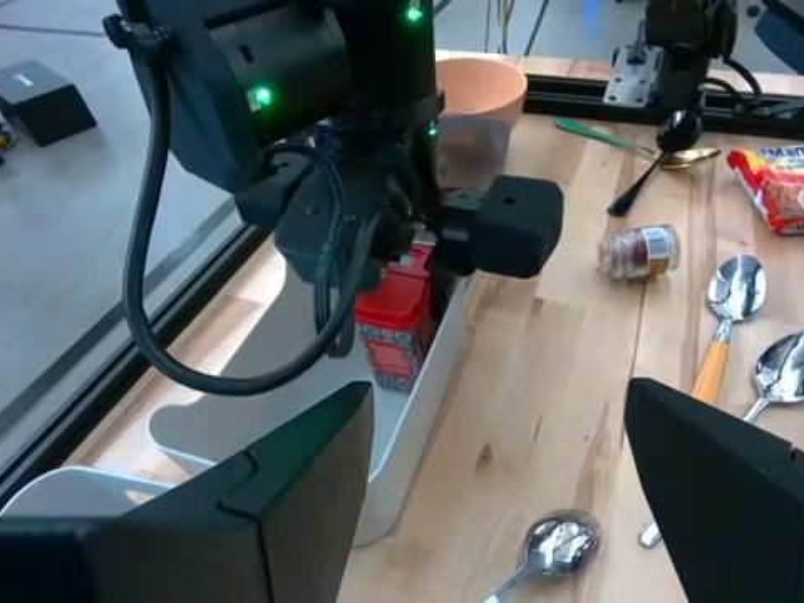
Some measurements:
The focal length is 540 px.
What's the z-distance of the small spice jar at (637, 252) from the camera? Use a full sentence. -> The camera sees the small spice jar at (637, 252) at a depth of 44.5 cm.
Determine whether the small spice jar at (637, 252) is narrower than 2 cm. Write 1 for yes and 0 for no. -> 0
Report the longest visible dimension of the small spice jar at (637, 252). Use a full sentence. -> A ruler laid along the small spice jar at (637, 252) would read about 6.4 cm.
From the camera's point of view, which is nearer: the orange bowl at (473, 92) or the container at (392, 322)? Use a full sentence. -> Out of the orange bowl at (473, 92) and the container at (392, 322), closest to the camera is the container.
